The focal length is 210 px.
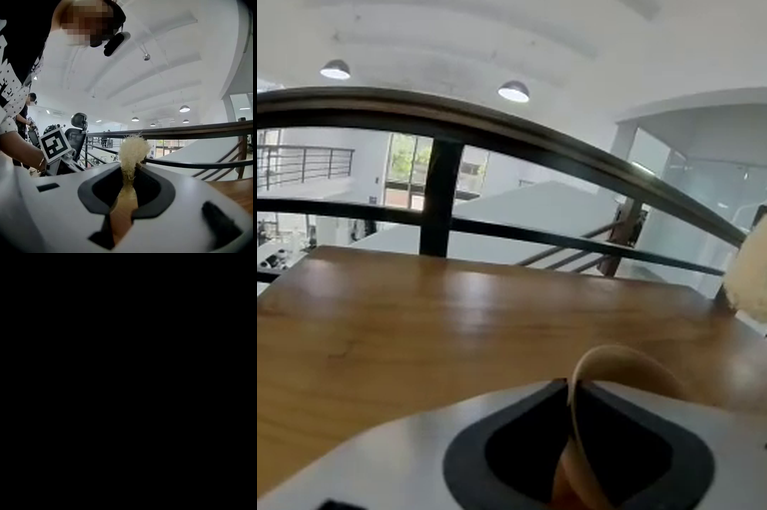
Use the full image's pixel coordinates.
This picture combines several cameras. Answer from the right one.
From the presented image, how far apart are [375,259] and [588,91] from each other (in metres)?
4.62

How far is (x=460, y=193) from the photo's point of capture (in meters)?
8.12

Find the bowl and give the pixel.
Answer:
(610, 374)

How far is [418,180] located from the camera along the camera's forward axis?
791.1cm

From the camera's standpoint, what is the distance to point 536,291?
36.0cm

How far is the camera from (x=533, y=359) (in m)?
0.22

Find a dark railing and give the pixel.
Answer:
[544,140]

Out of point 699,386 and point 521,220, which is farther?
point 521,220

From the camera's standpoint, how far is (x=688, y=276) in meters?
3.08

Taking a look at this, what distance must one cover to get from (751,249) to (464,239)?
6.478 ft

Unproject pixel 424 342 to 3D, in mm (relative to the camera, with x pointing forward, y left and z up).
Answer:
(216, 95, -87)

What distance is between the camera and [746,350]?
0.862 feet

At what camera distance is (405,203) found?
8.22 metres

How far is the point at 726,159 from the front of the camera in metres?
2.41

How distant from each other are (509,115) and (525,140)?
0.186 ft

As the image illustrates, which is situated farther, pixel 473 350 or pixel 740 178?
pixel 740 178

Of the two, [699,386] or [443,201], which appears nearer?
[699,386]

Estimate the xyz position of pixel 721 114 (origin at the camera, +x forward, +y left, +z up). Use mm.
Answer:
(1650, -2428, 1902)

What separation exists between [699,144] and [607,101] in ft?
5.73
